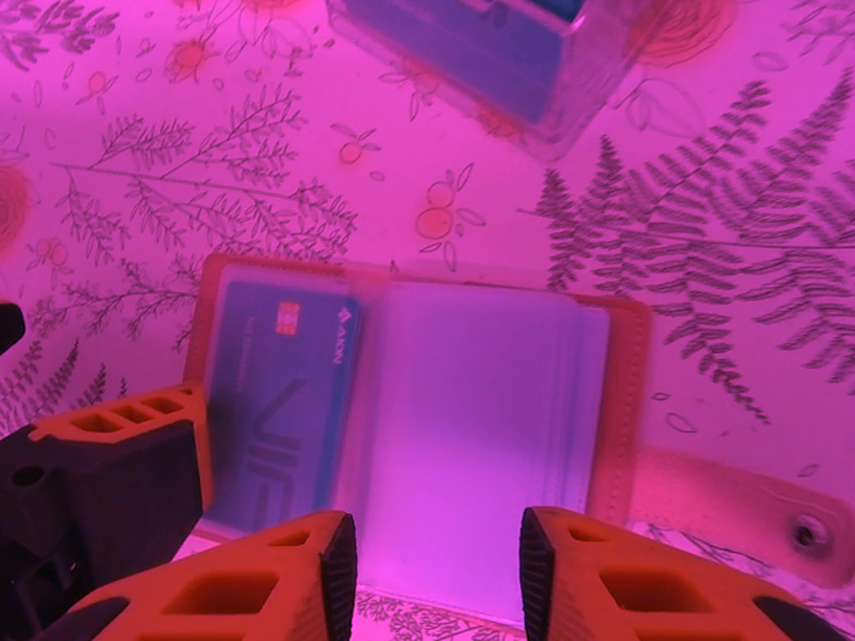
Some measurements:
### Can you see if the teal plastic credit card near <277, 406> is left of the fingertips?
yes

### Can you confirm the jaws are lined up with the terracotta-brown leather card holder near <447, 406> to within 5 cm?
yes

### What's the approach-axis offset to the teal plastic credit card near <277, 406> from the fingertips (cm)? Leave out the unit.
9

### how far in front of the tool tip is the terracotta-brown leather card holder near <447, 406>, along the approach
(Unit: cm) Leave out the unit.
8

